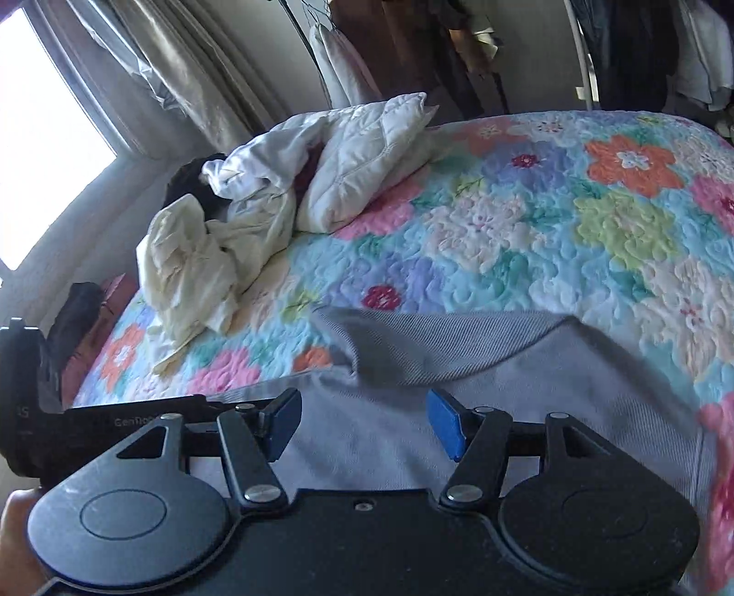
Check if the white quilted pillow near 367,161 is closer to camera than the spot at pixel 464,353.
no

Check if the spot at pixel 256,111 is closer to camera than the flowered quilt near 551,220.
no

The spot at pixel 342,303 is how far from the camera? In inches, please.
16.7 inches

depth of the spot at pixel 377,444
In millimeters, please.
291 millimeters

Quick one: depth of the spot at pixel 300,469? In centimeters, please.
30.3 centimeters

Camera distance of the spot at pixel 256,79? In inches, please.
44.3 inches

